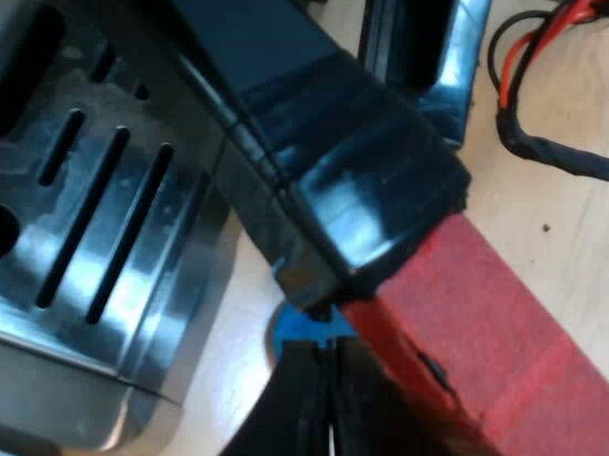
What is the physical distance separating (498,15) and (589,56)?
5.5cm

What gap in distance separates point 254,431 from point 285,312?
18.5cm

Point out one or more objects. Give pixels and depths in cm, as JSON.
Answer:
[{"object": "wooden table", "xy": [565, 82], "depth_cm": 35.4}]

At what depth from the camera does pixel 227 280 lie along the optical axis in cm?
26.2

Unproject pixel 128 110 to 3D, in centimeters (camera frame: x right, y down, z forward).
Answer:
(-6.0, -4.0, 23.2)

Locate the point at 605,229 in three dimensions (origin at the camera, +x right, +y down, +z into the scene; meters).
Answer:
(0.148, 0.001, 0.331)

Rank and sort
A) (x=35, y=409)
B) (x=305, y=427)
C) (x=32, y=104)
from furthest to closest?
(x=32, y=104), (x=35, y=409), (x=305, y=427)

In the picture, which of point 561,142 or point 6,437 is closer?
point 6,437

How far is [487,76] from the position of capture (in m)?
0.343

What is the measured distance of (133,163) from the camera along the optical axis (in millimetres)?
226

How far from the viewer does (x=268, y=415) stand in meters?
0.088

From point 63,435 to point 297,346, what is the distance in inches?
4.74

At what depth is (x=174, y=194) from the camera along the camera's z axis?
22.6 cm

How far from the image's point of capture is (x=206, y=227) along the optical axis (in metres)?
0.229

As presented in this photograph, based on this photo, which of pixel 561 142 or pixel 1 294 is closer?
pixel 1 294

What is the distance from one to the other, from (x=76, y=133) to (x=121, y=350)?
7.4 cm

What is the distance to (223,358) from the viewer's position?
0.881ft

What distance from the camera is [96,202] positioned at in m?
0.219
